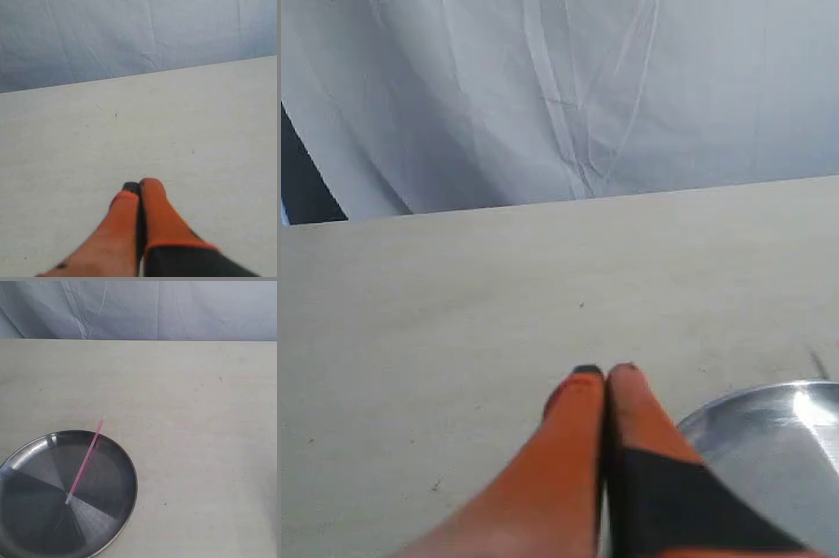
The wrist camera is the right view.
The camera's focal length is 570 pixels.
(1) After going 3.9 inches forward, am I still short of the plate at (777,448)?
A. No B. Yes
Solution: B
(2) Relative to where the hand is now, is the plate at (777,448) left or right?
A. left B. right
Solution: B
